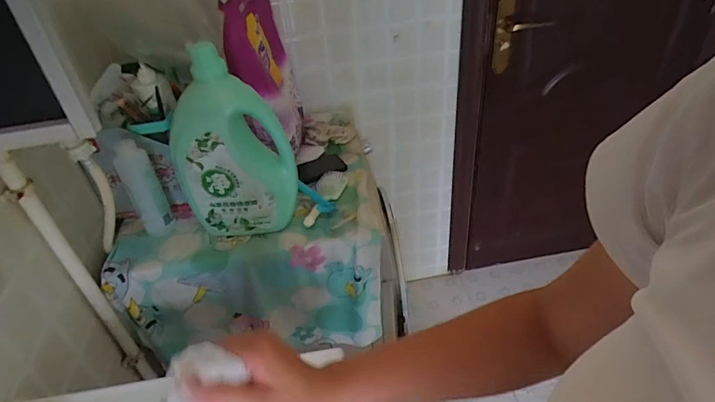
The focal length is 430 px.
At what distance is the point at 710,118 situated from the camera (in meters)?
0.192

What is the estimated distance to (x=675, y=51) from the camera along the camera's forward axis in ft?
4.541

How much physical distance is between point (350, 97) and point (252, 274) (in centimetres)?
66.8

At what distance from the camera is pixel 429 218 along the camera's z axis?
1.691 m

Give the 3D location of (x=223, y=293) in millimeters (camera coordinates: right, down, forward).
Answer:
(-282, 194, 907)

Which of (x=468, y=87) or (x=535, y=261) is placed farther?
(x=535, y=261)

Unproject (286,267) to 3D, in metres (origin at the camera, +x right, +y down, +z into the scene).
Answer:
(-0.144, 0.134, 0.869)

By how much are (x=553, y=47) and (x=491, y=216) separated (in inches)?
26.73

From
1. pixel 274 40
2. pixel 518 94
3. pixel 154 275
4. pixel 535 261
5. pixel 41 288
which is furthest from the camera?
pixel 535 261

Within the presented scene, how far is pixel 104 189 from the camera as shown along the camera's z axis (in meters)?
0.726

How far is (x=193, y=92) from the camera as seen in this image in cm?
73.2

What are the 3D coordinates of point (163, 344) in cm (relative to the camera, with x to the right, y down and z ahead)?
(-40.7, 30.0, 90.4)

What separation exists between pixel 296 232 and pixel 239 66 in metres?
0.392

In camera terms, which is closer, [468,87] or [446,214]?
[468,87]

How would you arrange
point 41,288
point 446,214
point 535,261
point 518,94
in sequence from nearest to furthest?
point 41,288 < point 518,94 < point 446,214 < point 535,261

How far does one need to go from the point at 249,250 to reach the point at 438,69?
0.787 metres

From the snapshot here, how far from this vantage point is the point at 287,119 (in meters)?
1.065

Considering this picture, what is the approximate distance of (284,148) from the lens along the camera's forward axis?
864 mm

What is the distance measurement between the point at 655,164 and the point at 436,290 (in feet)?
5.561

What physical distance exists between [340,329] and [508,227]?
102.8 centimetres

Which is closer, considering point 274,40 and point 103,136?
point 103,136

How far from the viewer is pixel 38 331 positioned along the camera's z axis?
0.699 meters

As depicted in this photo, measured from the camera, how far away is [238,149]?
2.579 feet
